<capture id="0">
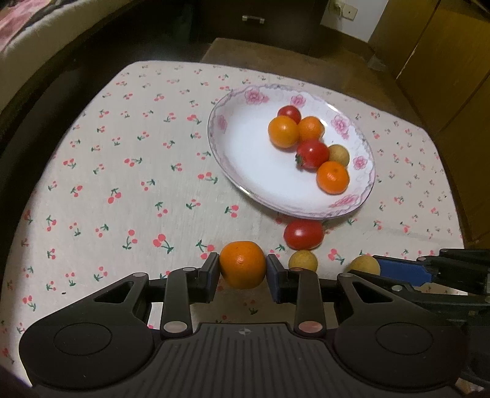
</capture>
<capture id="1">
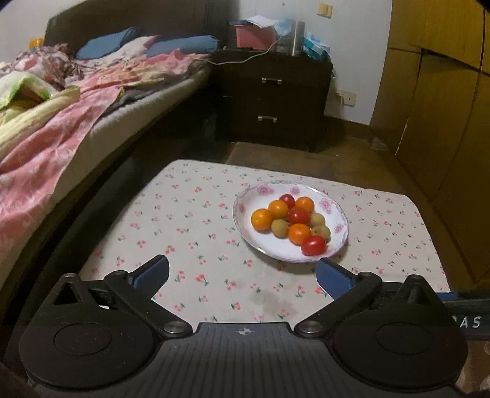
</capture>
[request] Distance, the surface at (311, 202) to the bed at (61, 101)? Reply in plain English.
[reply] Somewhere around 487 mm.
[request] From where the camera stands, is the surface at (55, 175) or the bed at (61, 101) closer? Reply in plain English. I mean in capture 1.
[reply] The surface at (55, 175) is the nearer one.
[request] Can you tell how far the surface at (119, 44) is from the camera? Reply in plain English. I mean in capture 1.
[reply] Roughly 884 mm from the viewpoint.
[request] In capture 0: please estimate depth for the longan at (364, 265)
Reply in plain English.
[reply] 153 mm from the camera.
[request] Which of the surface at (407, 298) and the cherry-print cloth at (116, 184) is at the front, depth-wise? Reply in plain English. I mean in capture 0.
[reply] The nearer one is the surface at (407, 298).
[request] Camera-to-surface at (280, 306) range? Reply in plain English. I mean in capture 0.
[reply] The depth is 179 mm.
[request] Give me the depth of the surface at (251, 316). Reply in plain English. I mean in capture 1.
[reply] The depth is 255 mm.
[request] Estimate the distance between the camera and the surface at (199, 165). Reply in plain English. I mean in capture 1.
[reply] 509 mm.
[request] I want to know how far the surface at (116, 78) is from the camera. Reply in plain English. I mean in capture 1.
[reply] Approximately 481 mm.
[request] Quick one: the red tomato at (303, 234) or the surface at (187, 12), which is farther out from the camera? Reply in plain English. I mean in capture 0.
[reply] Looks like the surface at (187, 12).
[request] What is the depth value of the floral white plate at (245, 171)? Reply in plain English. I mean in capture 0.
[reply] 220 mm from the camera.
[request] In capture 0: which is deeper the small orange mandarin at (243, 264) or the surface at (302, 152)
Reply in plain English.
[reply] The surface at (302, 152).
